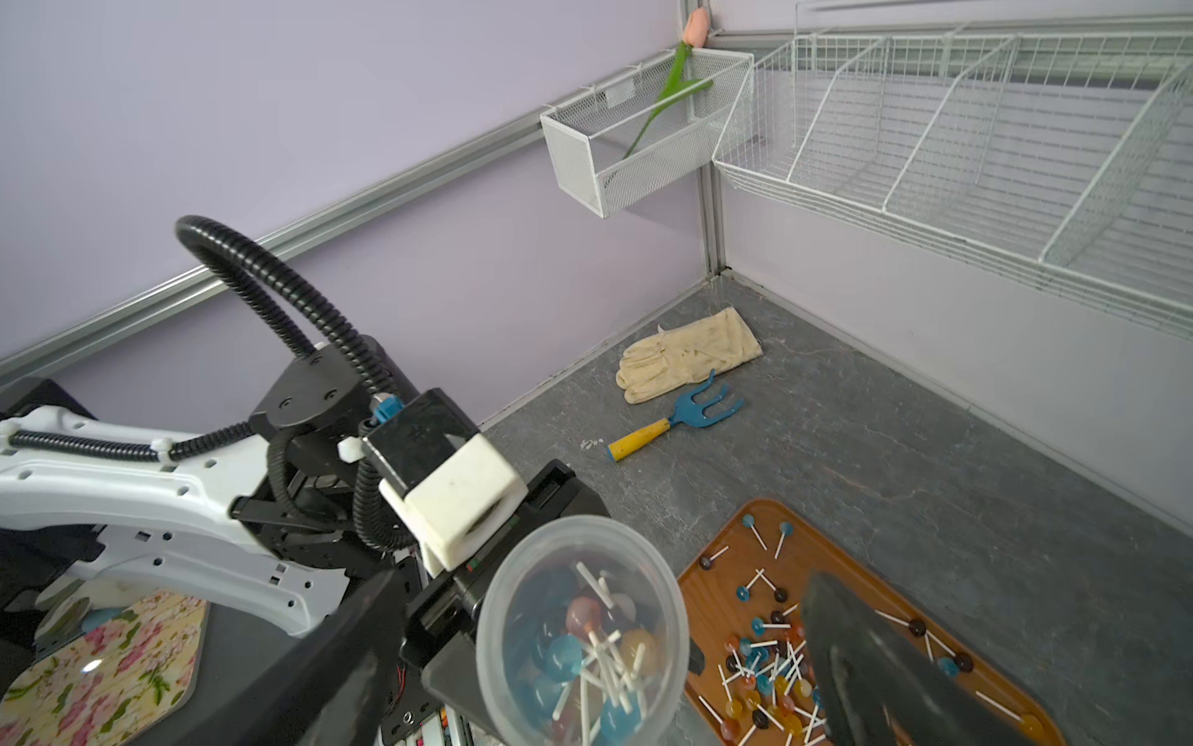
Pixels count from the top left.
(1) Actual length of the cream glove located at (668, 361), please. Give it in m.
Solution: It comes to about 0.246 m.
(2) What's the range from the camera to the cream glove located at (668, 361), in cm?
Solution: It's about 73.6 cm away.
